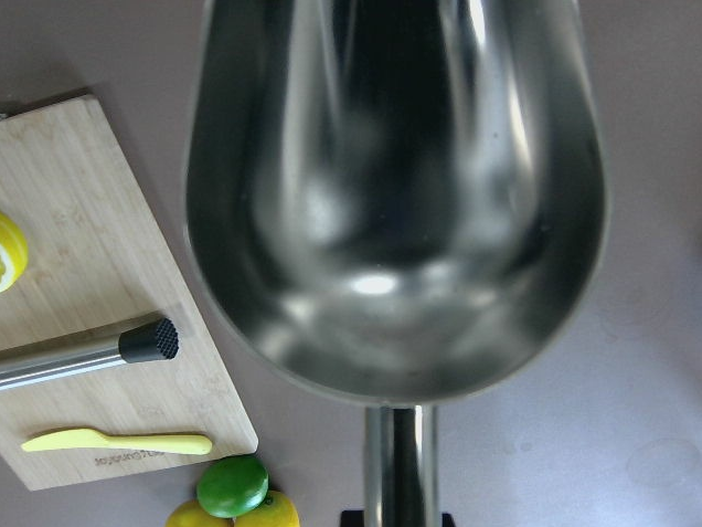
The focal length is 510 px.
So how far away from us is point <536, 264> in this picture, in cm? 12.4
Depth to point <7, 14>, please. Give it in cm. 32.0
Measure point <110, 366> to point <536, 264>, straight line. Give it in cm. 36.7
